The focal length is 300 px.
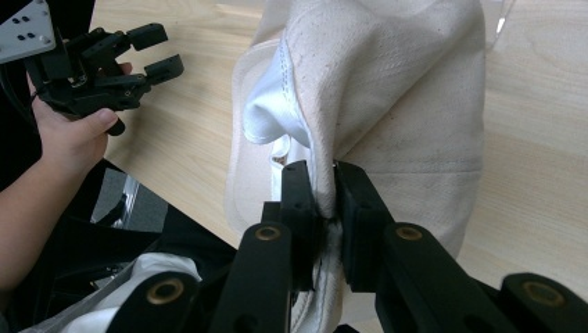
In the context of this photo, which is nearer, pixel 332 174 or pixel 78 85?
pixel 332 174

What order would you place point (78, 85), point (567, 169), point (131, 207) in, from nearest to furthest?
1. point (567, 169)
2. point (78, 85)
3. point (131, 207)

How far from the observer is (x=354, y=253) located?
3.08 inches

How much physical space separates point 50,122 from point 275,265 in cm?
36.0

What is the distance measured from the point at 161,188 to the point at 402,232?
37.7cm

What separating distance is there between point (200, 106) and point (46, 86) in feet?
0.476

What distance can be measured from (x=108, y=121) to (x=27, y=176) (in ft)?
0.464

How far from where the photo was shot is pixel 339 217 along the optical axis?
0.297ft

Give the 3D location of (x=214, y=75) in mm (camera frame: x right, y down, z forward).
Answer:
(-92, -105, 350)

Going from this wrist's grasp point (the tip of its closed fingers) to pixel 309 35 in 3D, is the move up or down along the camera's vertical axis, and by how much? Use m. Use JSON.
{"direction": "up", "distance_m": 0.048}

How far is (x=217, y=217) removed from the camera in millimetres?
343

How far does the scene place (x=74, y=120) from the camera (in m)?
0.316

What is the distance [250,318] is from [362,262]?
0.126 feet

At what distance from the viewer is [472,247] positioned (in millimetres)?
217

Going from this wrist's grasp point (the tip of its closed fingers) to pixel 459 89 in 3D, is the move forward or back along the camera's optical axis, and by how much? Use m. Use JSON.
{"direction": "forward", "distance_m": 0.026}

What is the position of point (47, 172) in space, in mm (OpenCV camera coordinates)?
(-283, 8, 345)

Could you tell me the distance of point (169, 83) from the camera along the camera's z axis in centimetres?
38.9

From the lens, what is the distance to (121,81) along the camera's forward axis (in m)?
0.304

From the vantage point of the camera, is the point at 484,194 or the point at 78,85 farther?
the point at 78,85

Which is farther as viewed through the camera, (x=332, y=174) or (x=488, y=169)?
(x=488, y=169)

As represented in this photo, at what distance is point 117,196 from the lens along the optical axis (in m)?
1.473

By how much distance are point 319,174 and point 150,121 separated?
38.0cm

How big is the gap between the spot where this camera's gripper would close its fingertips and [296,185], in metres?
0.023

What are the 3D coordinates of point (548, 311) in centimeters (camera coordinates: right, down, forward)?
(4.3, 2.5, 5.1)

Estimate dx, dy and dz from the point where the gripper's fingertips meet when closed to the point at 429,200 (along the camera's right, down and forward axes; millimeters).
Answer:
(61, 11, 42)

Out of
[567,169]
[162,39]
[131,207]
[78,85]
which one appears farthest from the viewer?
[131,207]

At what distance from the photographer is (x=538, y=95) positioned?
0.658ft
